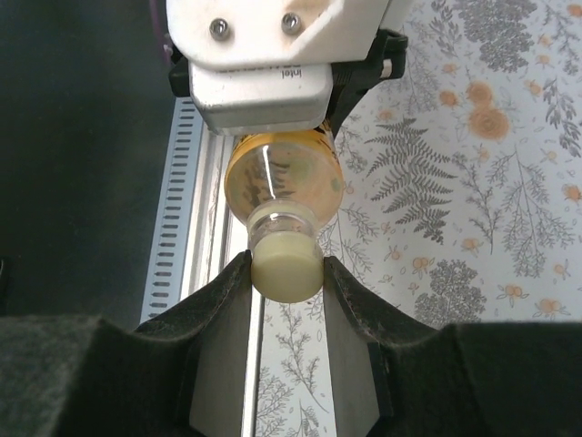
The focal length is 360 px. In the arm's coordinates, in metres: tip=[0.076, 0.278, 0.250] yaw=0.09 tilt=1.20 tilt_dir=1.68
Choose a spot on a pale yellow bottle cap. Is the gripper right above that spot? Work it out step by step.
Pale yellow bottle cap: at (286, 278)
Where the gripper would land: (288, 263)
Gap right in the image ≈ 0.000 m
Gap up in the image ≈ -0.008 m
Image right, in the arm's axes = (cos(yaw), sin(yaw)) = (cos(0.09), sin(0.09)) = (0.996, 0.090)
Image up, in the arm's axes = (-sin(yaw), cos(yaw)) = (-0.090, 0.996)
Move = gap right * image right + gap up * image up = 0.000 * (0.996, 0.090) + (-0.008) * (-0.090, 0.996) = (0.001, -0.008) m
Target = tip + move = (0.076, 0.278) + (0.001, -0.008) = (0.077, 0.270) m
Length of the move = sqrt(0.001^2 + (-0.008)^2) = 0.008 m
Lined up (within 0.02 m)? 0.008 < 0.02, so yes
